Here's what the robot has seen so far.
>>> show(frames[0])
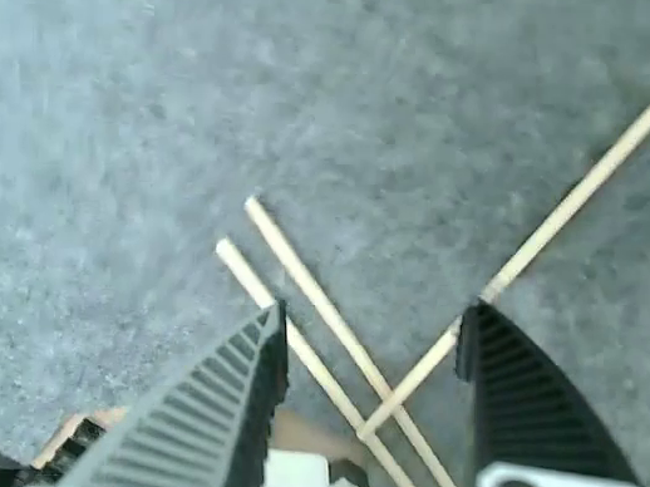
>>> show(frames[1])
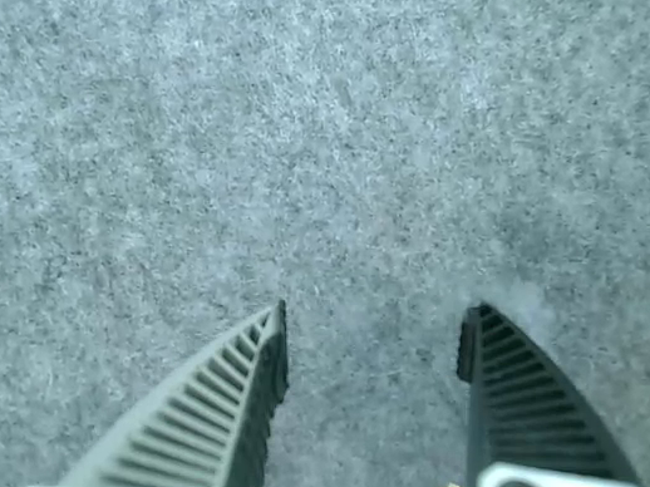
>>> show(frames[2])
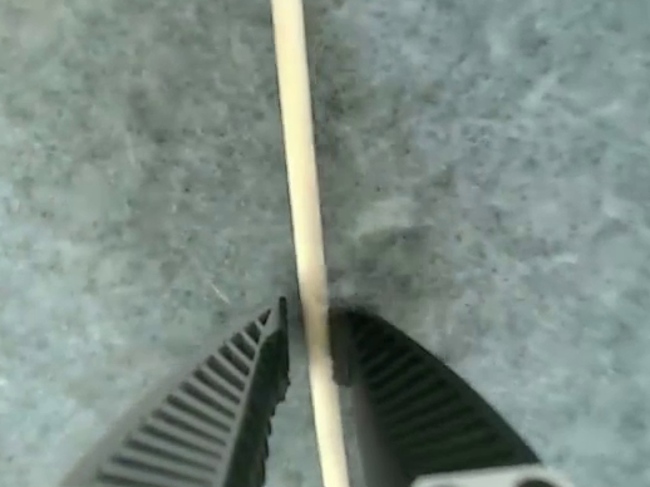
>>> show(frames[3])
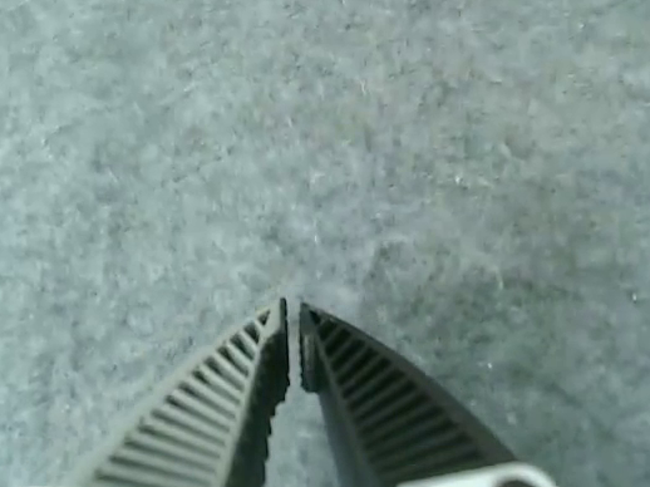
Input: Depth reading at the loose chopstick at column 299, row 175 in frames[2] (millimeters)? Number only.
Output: 118
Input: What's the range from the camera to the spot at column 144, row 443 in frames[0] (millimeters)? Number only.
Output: 88
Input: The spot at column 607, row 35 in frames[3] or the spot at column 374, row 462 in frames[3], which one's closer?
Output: spot at column 374, row 462 in frames[3]
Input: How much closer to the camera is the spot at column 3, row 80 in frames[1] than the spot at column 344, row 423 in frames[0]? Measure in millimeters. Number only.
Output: 65
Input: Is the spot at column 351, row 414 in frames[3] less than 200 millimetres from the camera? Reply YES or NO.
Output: YES
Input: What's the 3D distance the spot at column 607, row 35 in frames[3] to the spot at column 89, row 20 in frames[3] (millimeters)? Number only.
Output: 220
